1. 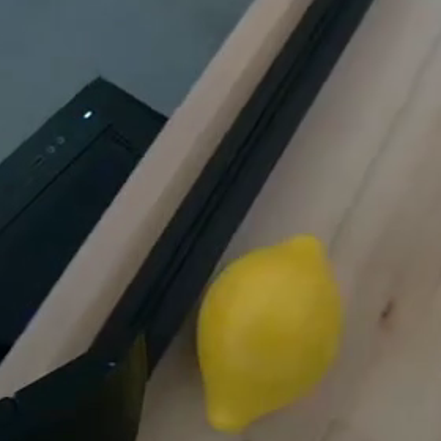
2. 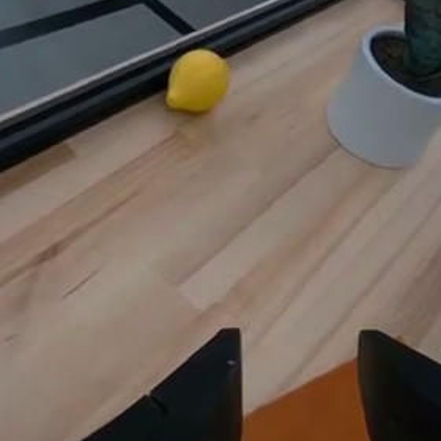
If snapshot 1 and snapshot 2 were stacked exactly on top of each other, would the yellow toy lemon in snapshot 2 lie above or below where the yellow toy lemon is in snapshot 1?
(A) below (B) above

B

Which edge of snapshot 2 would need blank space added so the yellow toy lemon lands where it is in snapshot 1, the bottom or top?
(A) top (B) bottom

A

